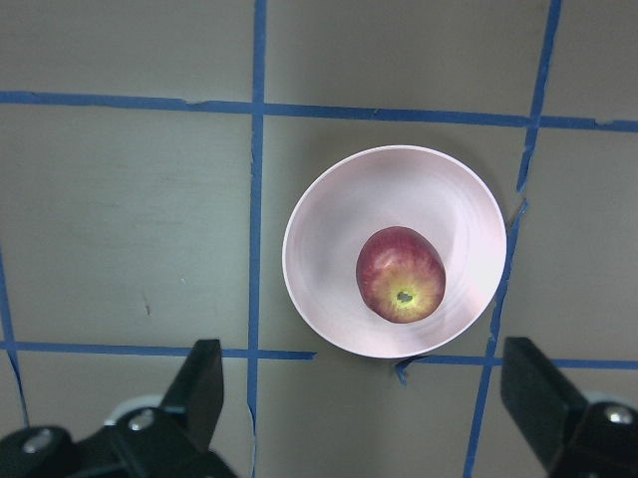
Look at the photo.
Input: gripper to the apple: go left or go right?
Output: right
Input: wrist camera vertical offset from the gripper's centerline to the bowl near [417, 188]
Measure in inches.
Output: up by 1.1 inches
Input: Which way is the bowl from the gripper, left or right?
Output: right
